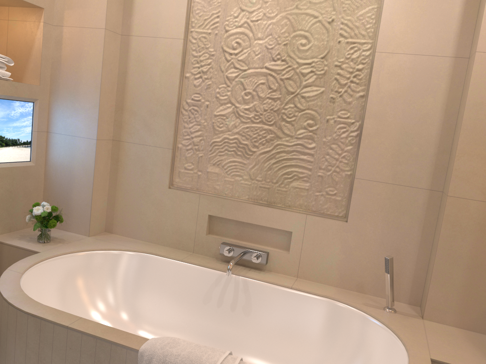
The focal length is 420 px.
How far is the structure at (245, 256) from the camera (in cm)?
230.6
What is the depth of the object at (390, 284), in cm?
201.6
